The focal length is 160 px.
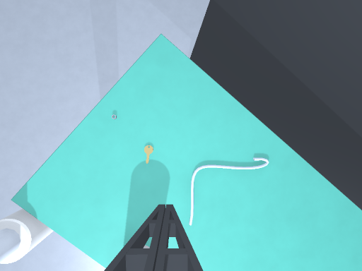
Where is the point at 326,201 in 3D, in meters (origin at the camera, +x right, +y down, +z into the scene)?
(0.385, 0.177, 0.436)

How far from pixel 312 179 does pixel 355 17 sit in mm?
379

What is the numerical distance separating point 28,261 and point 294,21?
5.785ft

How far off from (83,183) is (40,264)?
1.174 m

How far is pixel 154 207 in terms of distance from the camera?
0.385 meters

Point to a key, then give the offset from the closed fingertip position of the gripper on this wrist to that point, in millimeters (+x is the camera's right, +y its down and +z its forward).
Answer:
[148,152], offset (-64, -13, 267)

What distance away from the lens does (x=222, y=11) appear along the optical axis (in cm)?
55.8

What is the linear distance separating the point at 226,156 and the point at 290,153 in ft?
0.570

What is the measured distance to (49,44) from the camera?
42.18 inches

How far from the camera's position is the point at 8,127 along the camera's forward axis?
40.63 inches

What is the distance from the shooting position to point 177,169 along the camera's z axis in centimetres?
39.3

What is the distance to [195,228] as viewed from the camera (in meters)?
0.395

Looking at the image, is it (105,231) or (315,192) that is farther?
(315,192)

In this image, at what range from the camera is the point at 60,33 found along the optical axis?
108.0 cm

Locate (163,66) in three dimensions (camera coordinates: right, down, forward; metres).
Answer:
(-0.042, -0.165, 0.395)

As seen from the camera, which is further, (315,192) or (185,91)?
(315,192)

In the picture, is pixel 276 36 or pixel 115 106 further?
pixel 276 36

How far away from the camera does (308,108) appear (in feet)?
2.155
